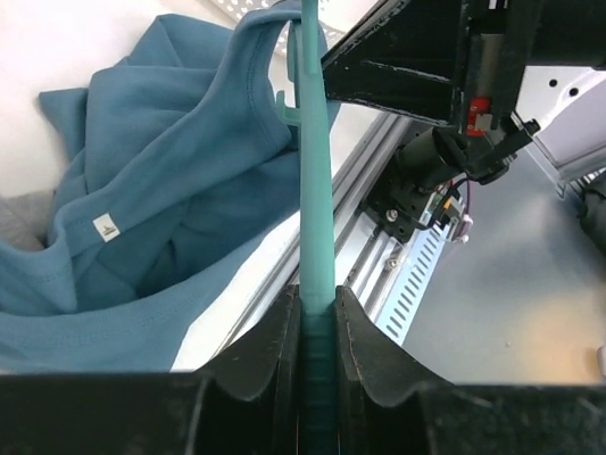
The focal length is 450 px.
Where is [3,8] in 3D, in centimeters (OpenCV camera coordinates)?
(-22.7, -16.6, 34.5)

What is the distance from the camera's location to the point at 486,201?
24.10 inches

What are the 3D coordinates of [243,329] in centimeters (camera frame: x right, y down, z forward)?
(-4.8, 8.3, 36.2)

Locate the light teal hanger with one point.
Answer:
[312, 138]

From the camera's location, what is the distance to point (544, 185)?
0.71 m

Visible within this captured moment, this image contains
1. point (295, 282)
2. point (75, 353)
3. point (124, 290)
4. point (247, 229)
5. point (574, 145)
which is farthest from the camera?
point (574, 145)

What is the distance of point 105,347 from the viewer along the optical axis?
260 millimetres

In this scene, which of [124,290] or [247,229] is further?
[247,229]

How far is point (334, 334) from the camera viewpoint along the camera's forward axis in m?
0.12

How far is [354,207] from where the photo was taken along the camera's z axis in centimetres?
47.2

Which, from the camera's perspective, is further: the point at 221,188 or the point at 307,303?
the point at 221,188

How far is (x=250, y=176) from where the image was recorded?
0.31 meters

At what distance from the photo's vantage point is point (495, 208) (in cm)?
61.9

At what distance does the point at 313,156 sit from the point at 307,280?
0.05m

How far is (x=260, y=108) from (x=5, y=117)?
18.8cm

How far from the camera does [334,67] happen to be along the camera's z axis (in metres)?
0.23

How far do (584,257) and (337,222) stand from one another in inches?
19.87

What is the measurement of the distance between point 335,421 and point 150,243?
0.747 ft
